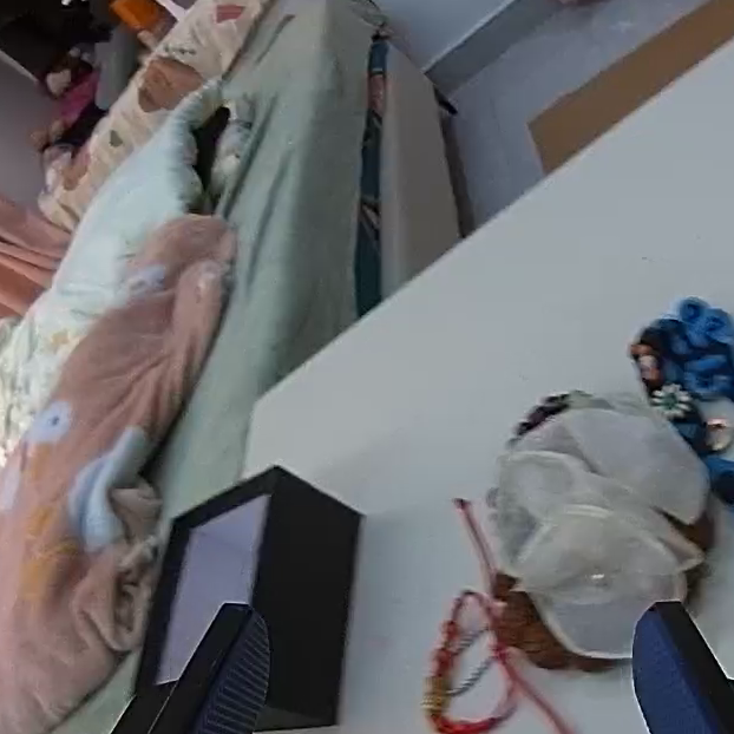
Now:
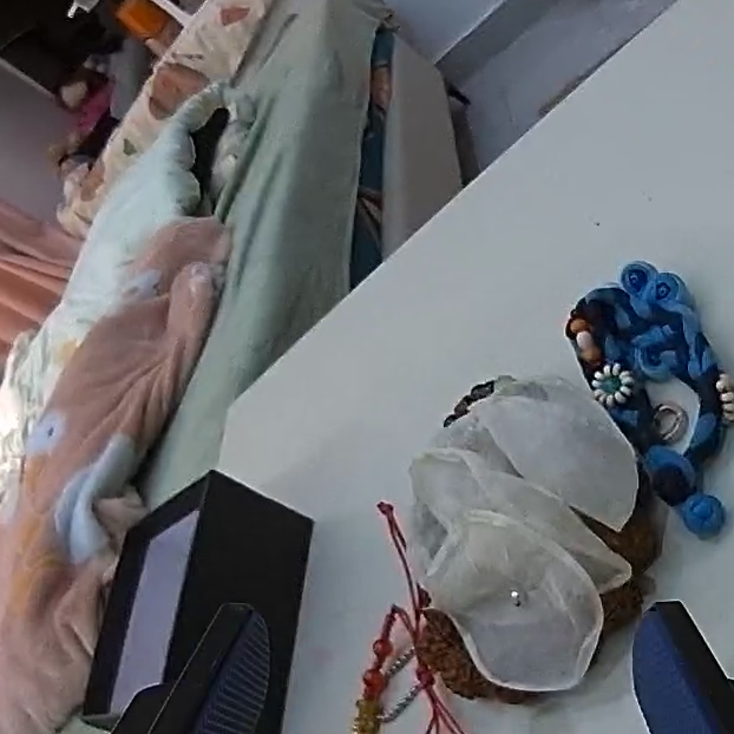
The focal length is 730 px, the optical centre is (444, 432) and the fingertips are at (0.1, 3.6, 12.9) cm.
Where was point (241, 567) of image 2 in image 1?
[300, 557]
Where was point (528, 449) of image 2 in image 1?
[617, 454]
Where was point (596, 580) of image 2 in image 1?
[678, 563]
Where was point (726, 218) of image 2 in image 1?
out of view
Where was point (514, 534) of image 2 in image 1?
[610, 524]
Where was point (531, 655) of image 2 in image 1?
[610, 629]
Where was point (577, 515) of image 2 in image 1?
[656, 510]
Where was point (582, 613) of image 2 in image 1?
[664, 591]
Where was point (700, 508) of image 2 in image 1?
out of view
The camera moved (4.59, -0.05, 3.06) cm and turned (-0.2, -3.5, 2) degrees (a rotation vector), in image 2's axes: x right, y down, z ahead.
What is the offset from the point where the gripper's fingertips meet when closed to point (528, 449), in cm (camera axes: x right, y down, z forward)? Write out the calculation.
In image 1: (617, 454)
Lens distortion: small
With the camera's turn undone = (617, 454) rotated by (0.2, 3.5, -2) degrees = (665, 445)
Shift in x = 665 - 528 = 137 px
Pixels from centre = 665 - 444 = 221 px
Depth = (focal length * move right - pixels from centre * move ahead) / shift = (730 * 4.59 - 221 * 3.06) / 137 = (3350.7 - 676.26) / 137 = 2674.44 / 137 = 19.5 cm
Right of the camera = (x - centre x) * depth / focal length = (528 - 444) * 19.5 / 730 = 2.2 cm
Down from the camera = (y - centre y) * depth / focal length = (449 - 432) * 19.5 / 730 = 0.5 cm
From the fingertips = (right, down, depth) - fingertips = (2.2, 0.5, 19.5) - (0.1, 3.6, 12.9) = (2.1, -3.1, 6.6) cm
Would the fingertips close on that exact spot? no
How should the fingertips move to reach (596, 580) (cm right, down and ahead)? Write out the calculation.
In image 1: (678, 563)
Lens distortion: small
With the camera's turn undone = (678, 563) rotated by (0.2, 3.5, -2) degrees = (733, 554)
Shift in x = 733 - 596 = 137 px
Pixels from centre = 733 - 444 = 289 px
Depth = (focal length * move right - pixels from centre * move ahead) / shift = (730 * 4.59 - 289 * 3.06) / 137 = (3350.7 - 884.34) / 137 = 2466.36 / 137 = 18.0 cm
Right of the camera: about 3.9 cm
Down from the camera: about 3.8 cm
From the fingertips = (right, down, depth) - fingertips = (3.9, 3.8, 18.0) - (0.1, 3.6, 12.9) = (3.8, 0.2, 5.1) cm
Would the fingertips close on that exact spot? no
